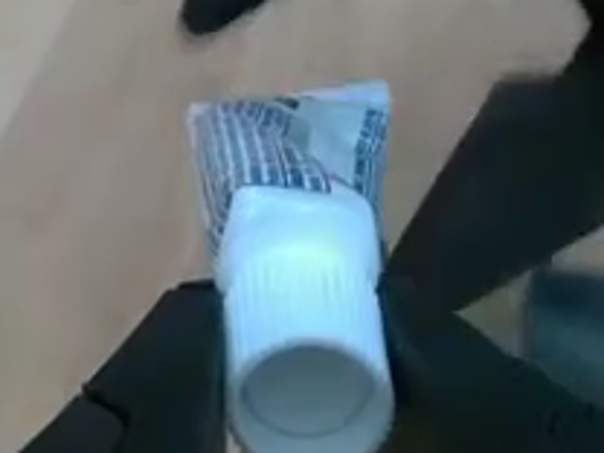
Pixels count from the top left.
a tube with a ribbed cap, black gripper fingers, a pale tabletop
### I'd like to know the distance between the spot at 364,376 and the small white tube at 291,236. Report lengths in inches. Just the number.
0.8

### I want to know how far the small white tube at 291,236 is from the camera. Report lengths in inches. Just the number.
4.0

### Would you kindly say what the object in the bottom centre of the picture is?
It is a squeezable tube with a white ribbed cap facing the camera.

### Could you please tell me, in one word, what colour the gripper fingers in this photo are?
Black.

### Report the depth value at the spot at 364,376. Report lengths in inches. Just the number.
3.5

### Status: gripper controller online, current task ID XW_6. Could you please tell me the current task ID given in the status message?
The task ID is XW_6.

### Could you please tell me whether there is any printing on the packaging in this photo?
Yes, there is dark printing on the packaging.

